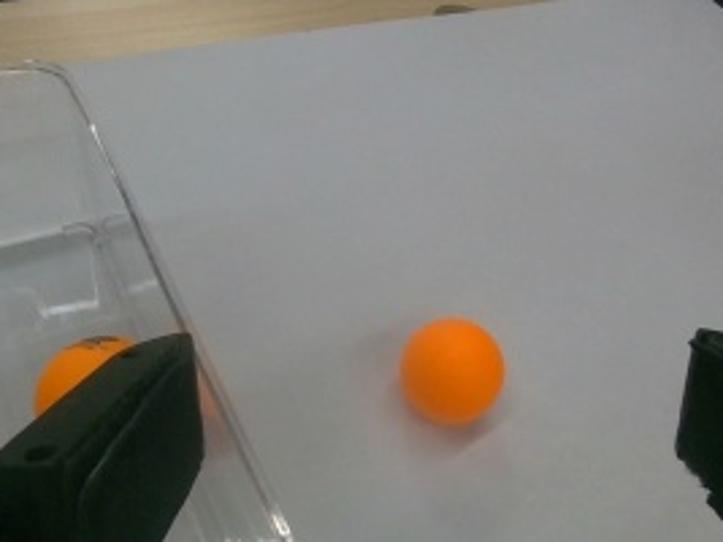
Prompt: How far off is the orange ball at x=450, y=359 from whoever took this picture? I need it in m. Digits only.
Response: 0.212

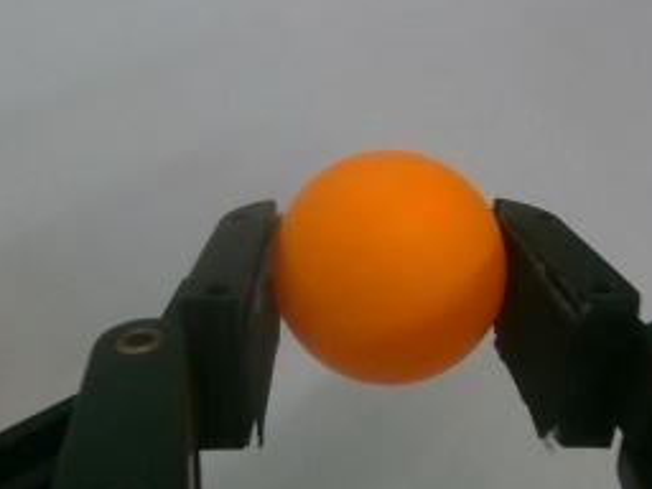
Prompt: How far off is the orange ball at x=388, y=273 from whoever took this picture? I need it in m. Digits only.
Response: 0.080

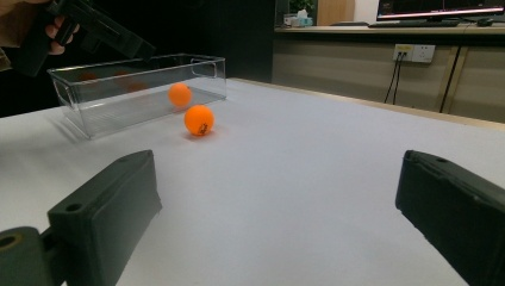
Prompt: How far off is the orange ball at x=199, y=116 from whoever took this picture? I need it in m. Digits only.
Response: 0.337

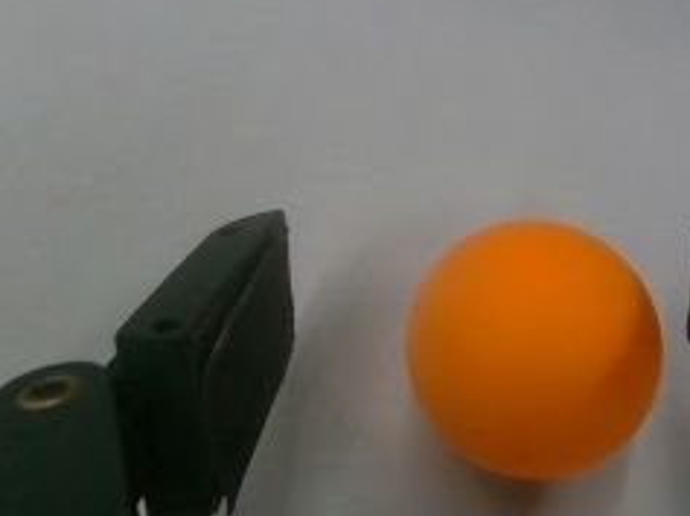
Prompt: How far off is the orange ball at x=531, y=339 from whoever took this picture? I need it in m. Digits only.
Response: 0.091

